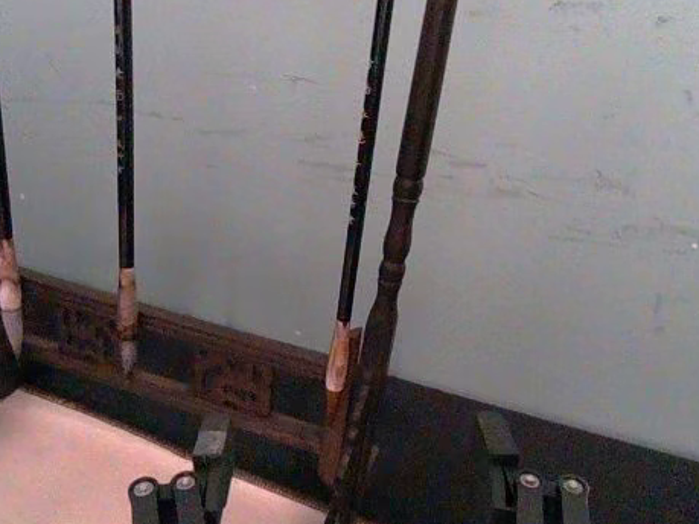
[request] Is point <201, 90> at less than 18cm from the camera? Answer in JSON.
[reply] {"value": false}
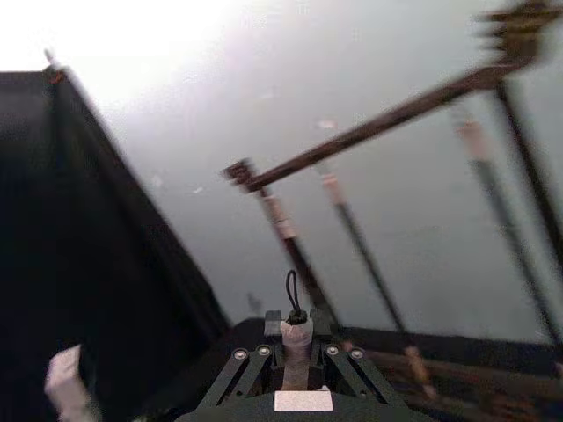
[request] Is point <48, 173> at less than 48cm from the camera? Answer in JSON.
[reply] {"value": false}
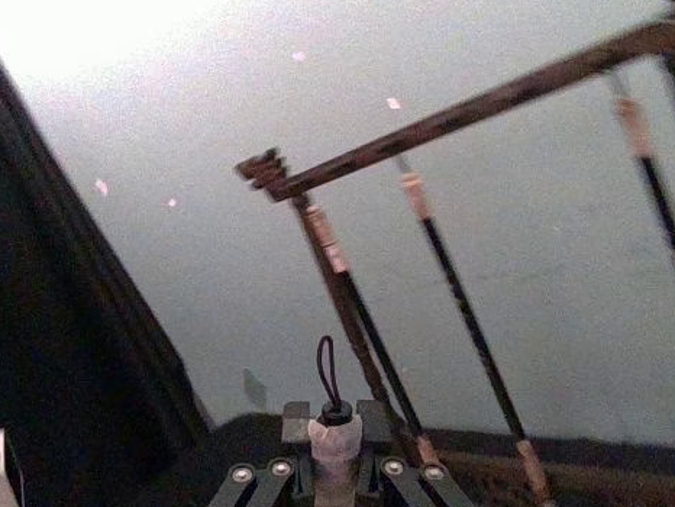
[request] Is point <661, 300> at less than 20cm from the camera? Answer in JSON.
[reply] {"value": false}
